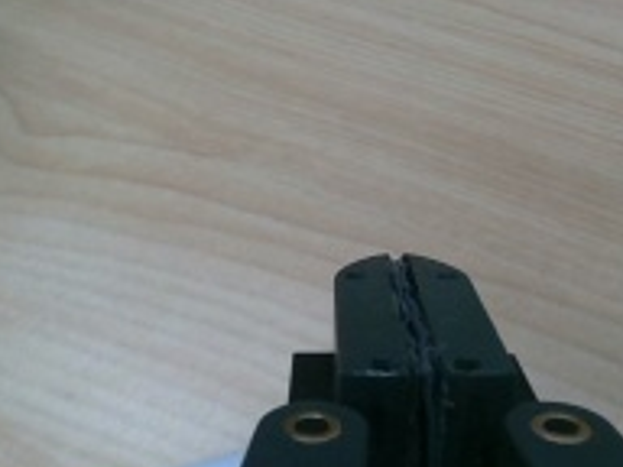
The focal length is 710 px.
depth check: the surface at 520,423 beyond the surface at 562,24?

nope

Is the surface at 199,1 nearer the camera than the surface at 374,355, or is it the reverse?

surface at 374,355

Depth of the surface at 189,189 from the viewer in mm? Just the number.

190

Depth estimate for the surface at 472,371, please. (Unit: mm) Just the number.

77

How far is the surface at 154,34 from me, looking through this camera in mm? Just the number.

233

